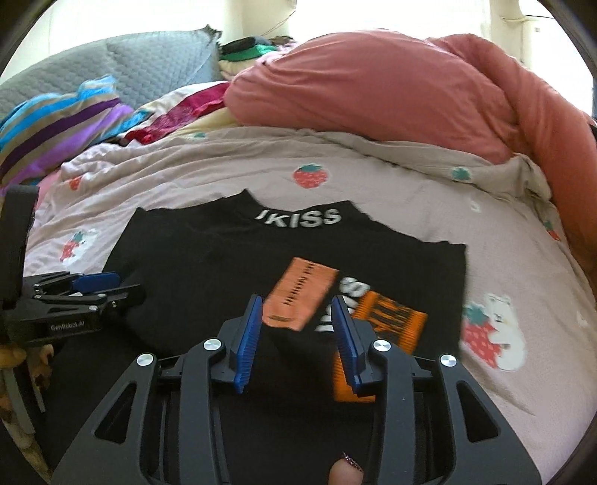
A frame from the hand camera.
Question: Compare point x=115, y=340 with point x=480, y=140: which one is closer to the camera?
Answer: point x=115, y=340

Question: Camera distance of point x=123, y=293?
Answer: I'd say 14.8 cm.

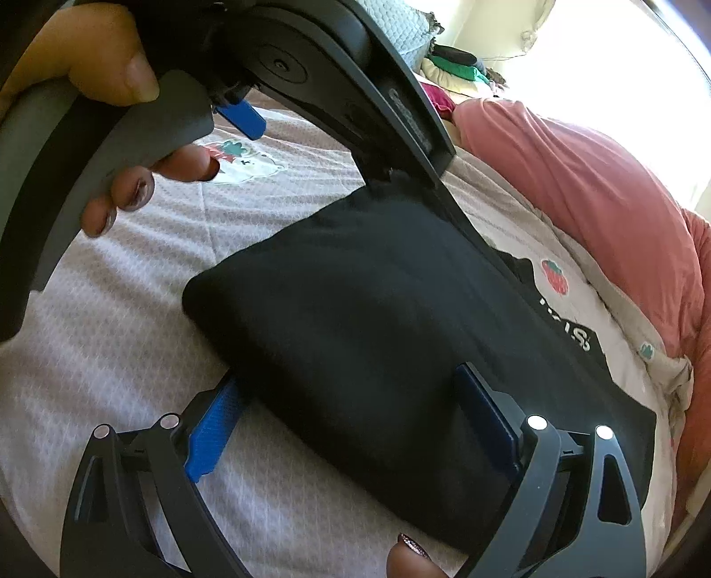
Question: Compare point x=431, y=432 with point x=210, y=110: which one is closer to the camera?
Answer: point x=210, y=110

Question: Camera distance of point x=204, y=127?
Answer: I'd say 7.5 cm.

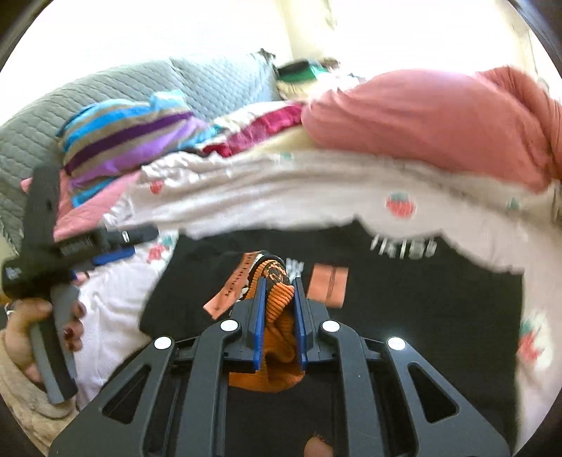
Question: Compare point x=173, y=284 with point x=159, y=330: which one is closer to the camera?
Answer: point x=159, y=330

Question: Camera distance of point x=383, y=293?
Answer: I'd say 20.6 cm.

